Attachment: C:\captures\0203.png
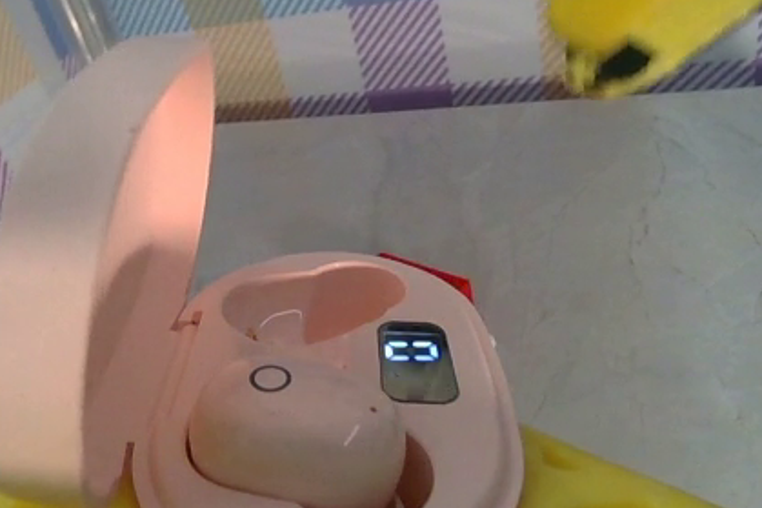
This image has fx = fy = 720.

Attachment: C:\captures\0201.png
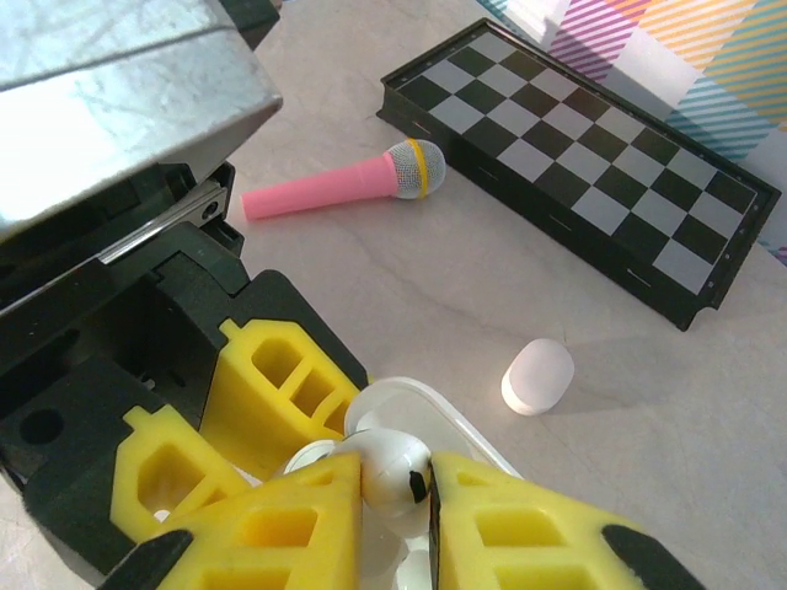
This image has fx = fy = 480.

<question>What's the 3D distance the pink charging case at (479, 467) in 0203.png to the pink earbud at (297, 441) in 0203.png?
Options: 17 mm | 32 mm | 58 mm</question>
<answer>17 mm</answer>
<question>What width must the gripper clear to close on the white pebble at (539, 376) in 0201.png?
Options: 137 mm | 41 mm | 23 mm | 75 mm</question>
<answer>41 mm</answer>
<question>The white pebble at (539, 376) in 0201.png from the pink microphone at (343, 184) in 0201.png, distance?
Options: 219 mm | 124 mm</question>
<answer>219 mm</answer>
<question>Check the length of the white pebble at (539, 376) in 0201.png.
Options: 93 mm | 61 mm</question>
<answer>61 mm</answer>
